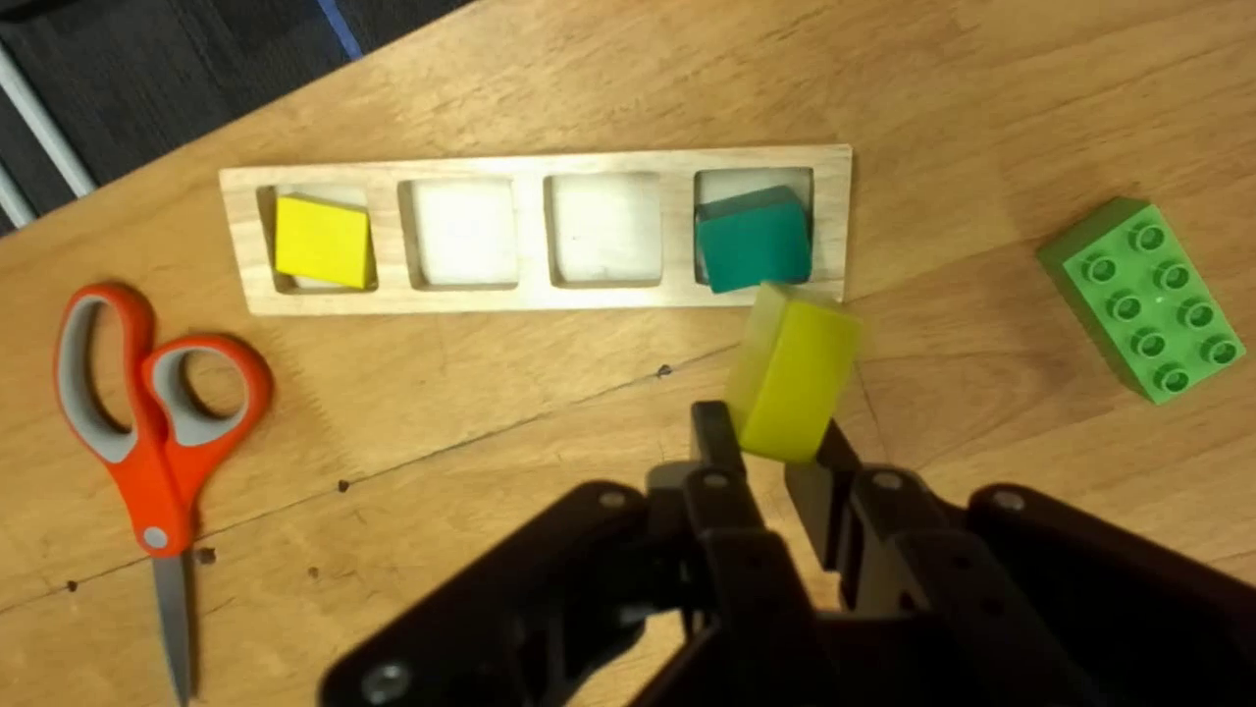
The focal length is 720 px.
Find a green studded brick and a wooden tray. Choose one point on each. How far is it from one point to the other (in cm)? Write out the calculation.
Green studded brick: at (1147, 299), depth: about 23.2 cm
Wooden tray: at (531, 236), depth: about 24.9 cm
Difference across the image: about 20.2 cm
Depth difference = 24.9 - 23.2 = 1.7 cm
Straight-line distance = sqrt(difference across the image^2 + depth difference^2) = sqrt(20.2^2 + 1.7^2) = 20.3 cm
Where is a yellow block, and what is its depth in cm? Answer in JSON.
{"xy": [801, 379], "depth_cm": 14.9}
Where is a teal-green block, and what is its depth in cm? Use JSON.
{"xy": [754, 241], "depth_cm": 21.9}
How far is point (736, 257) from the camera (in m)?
0.222
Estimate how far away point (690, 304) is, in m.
0.254
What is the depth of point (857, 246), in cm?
25.4
